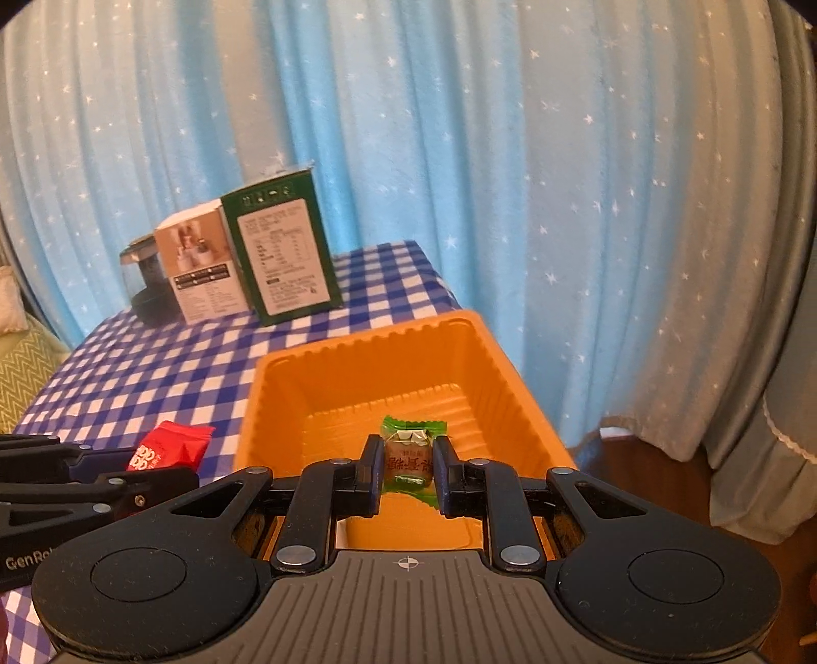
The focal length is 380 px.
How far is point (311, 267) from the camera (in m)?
0.503
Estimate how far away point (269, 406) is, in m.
0.310
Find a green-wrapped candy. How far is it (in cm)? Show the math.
Position in the image: (411, 451)
Endpoints: (404, 494), (414, 420)
Span in pixels = sqrt((414 - 404)^2 + (494 - 420)^2) = 75 px
Real span ≈ 2.9 cm
Distance from the camera = focal length * real span / span in pixels = 380 * 2.9 / 75 = 14.7 cm
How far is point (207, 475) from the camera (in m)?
0.316
